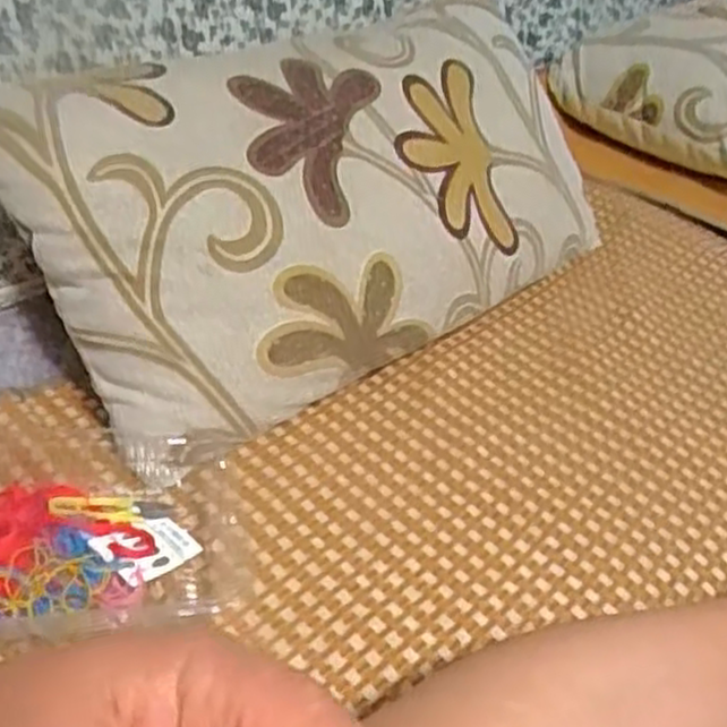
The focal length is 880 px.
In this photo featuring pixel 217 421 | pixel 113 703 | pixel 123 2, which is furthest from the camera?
pixel 123 2

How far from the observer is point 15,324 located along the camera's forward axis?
759 mm

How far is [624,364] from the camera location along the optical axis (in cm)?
88.8

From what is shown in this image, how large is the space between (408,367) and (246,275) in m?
0.209

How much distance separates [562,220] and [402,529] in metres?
0.432

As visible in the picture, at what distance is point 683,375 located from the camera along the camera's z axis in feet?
2.913

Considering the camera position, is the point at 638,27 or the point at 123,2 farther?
the point at 638,27

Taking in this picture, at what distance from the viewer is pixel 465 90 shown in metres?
0.897

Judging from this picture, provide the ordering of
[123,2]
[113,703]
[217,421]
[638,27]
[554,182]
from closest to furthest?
[113,703], [217,421], [123,2], [554,182], [638,27]

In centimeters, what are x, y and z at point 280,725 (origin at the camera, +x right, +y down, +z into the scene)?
(-1.9, 8.0, 19.5)

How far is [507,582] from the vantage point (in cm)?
65.3

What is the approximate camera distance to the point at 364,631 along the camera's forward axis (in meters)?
0.605

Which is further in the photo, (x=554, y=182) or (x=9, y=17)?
(x=554, y=182)

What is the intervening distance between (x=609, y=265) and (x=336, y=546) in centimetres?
55.4

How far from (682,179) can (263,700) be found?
1241mm

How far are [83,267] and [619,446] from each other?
1.577 feet

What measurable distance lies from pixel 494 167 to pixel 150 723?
76.9 cm

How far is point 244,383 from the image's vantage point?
0.688 meters

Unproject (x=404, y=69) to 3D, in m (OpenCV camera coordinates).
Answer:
(0.041, -0.291, 0.873)

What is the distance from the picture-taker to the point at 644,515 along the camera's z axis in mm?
726

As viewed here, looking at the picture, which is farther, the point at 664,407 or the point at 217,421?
the point at 664,407

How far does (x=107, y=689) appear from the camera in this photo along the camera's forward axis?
0.200 metres

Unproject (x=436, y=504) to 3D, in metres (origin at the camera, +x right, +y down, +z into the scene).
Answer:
(0.058, 0.112, 0.703)
